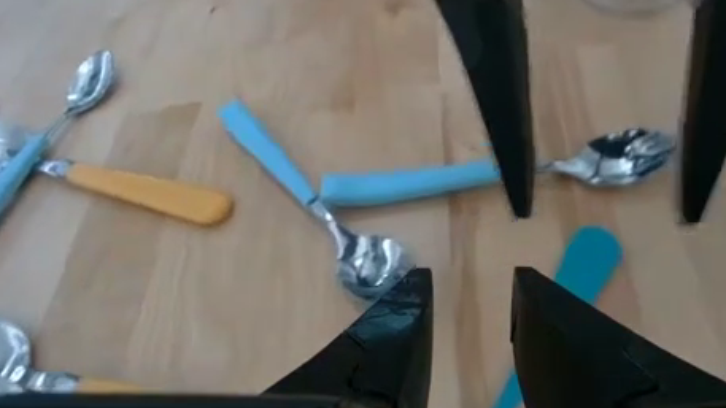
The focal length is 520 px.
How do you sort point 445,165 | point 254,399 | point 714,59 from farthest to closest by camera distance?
1. point 445,165
2. point 714,59
3. point 254,399

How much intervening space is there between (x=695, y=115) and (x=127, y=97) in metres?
0.32

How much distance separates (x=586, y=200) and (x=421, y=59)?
12.9cm

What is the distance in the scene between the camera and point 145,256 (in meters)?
0.26

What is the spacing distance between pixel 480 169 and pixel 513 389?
0.320 ft

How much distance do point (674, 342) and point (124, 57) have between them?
0.36m

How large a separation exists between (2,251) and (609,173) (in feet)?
0.98

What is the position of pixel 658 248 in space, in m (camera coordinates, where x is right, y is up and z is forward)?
(0.119, -0.018, 0.195)

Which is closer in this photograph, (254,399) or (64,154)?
(254,399)

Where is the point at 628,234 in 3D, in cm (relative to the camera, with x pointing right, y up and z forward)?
(11.0, -1.3, 20.2)

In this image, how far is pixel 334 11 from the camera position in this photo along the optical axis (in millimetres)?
338

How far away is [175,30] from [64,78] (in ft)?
0.26

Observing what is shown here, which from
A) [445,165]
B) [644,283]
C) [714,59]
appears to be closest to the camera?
[714,59]

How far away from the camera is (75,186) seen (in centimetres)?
29.8

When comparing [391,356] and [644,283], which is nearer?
[391,356]

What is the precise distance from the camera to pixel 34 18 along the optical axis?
0.42 m

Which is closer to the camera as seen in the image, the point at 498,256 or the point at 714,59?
the point at 714,59

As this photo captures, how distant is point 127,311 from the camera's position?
9.53 inches

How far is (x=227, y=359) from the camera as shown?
216mm

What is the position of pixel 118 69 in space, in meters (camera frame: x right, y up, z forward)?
(-0.158, 0.088, 0.354)

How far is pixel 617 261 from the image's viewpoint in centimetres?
19.6

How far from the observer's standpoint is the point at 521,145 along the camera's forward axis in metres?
0.12

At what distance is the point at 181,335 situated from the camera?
22.8 cm
